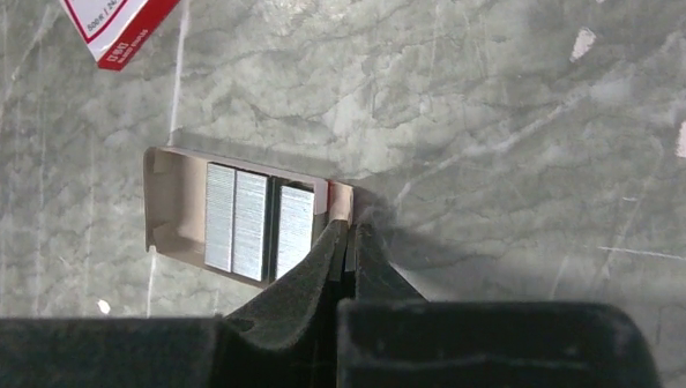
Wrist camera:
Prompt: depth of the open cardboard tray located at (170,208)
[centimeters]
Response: I'd say 19.2 cm.

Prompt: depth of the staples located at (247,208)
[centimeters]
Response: I'd say 16.5 cm.

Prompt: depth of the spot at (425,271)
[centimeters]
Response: I'd say 14.7 cm.

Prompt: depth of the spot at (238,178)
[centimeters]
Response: I'd say 16.7 cm.

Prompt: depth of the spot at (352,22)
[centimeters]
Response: I'd say 14.2 cm.

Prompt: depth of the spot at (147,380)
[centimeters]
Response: I'd say 3.3 cm.

